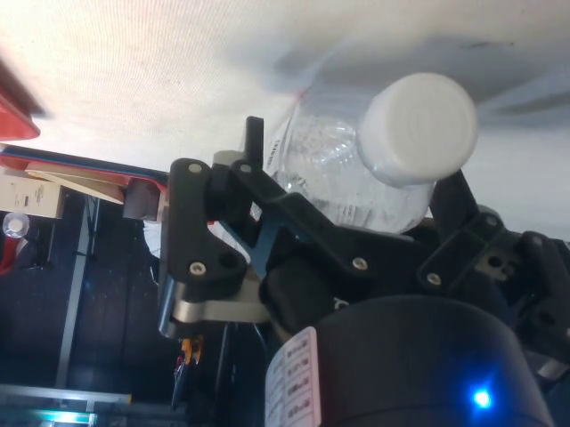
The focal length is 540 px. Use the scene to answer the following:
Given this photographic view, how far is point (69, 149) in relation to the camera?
1.916 feet

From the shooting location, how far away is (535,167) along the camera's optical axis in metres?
0.336

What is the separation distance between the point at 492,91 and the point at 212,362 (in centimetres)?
478.4

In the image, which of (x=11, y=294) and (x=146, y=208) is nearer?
(x=146, y=208)

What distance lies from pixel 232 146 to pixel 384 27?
259mm

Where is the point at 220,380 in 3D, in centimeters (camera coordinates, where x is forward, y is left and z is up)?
(473.1, 57.3, -136.9)

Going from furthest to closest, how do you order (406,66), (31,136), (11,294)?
(11,294), (31,136), (406,66)

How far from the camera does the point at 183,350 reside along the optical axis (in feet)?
10.584

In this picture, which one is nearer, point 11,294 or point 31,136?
point 31,136

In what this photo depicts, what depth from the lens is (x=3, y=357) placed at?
13.870 ft

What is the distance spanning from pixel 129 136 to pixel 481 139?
0.280 m

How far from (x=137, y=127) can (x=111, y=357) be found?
14.642 ft

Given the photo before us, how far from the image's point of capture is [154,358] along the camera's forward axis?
4595 mm

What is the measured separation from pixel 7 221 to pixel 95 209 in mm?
3068

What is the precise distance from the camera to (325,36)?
7.14 inches

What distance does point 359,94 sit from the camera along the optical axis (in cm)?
24.0

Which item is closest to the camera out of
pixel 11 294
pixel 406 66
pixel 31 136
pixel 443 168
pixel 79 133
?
pixel 443 168

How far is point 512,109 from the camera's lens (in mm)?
229

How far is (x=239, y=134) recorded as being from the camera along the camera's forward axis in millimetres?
369

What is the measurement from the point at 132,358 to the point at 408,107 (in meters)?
4.724

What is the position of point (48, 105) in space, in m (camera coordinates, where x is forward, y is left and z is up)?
(0.368, 0.160, 0.080)

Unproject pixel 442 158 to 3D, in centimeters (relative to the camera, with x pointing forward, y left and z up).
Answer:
(15.8, -4.5, 1.9)
